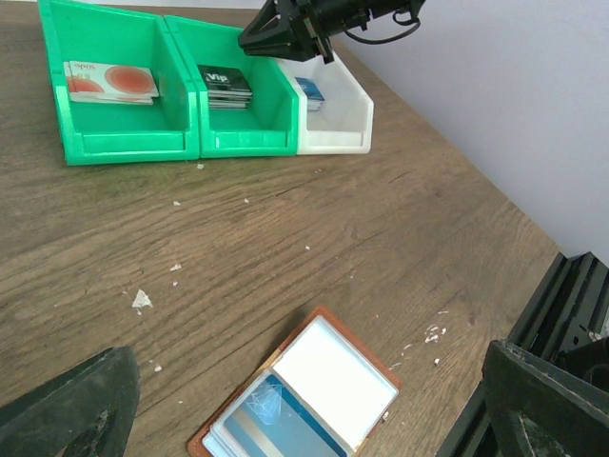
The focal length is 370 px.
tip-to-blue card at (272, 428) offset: Left 2.7 centimetres, then down 17.8 centimetres, then forward 11.7 centimetres
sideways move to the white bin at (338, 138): Right 3.8 centimetres
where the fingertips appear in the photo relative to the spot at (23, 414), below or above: Above
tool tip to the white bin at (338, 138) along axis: 42.4 centimetres
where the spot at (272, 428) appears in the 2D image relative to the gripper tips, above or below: Below
